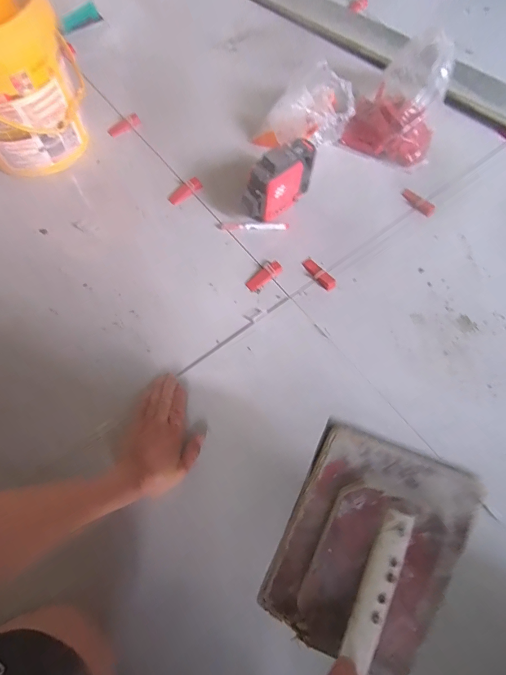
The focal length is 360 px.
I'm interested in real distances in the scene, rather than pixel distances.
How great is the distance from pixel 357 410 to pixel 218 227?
43.3 cm

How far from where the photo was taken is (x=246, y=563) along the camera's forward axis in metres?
0.52

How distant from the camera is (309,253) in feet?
2.28

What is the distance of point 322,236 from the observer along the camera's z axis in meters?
0.71

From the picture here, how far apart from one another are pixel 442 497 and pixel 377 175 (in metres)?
0.68

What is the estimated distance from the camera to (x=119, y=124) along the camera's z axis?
80.9 centimetres

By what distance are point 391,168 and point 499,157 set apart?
0.25 m

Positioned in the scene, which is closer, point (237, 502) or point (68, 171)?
point (237, 502)

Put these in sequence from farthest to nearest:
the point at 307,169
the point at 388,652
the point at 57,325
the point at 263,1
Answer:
1. the point at 263,1
2. the point at 307,169
3. the point at 57,325
4. the point at 388,652

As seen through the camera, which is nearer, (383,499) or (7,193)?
(383,499)

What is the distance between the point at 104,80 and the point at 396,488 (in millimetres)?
1292

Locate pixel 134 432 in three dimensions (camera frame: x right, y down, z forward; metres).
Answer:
(-0.177, 0.144, 0.526)

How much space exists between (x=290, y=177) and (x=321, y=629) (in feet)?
2.15

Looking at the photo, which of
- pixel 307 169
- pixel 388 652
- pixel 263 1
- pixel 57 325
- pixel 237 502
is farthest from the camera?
pixel 263 1

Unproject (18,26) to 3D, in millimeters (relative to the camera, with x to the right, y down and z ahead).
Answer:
(-349, -461, 554)

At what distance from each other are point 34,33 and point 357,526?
2.695 ft

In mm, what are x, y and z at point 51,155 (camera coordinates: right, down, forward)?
(-396, -353, 716)

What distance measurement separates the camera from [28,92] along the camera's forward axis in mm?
616

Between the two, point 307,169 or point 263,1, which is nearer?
point 307,169

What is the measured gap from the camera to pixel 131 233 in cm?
70.3

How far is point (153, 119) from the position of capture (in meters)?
1.24

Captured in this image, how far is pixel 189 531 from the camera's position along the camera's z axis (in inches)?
21.35

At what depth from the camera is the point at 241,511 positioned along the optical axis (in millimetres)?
562
